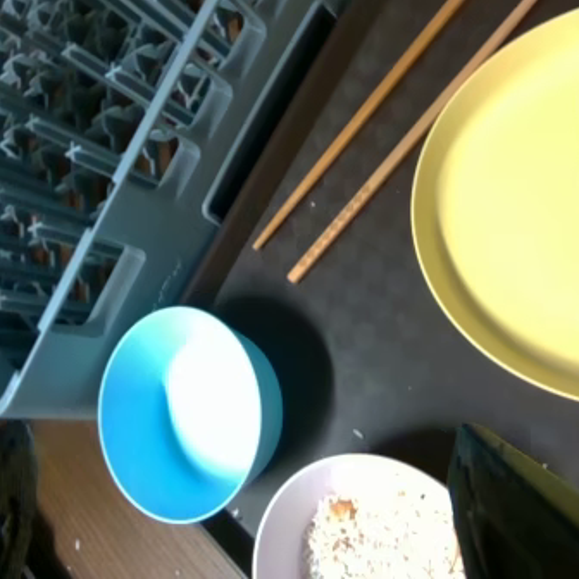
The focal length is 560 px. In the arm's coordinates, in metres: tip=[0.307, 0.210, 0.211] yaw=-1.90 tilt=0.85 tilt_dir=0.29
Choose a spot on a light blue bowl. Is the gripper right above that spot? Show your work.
Light blue bowl: at (190, 392)
Spot straight below the gripper: (483, 422)
Gap right in the picture ≈ -0.177 m
Gap up in the picture ≈ 0.014 m
Picture right, in the arm's axes = (cos(yaw), sin(yaw)) = (cos(-1.90), sin(-1.90)) = (-0.323, -0.946)
Picture up, in the arm's axes = (-sin(yaw), cos(yaw)) = (0.946, -0.323)
Move = gap right × picture right + gap up × picture up = -0.177 × (-0.323, -0.946) + 0.014 × (0.946, -0.323) = (0.070, 0.163) m
Goal = tip + move = (0.307, 0.210) + (0.070, 0.163) = (0.377, 0.373) m
Distance to move = √(0.070² + 0.163²) = 0.177 m
Lined up (within 0.02 m)? 0.177 ≥ 0.02, so no
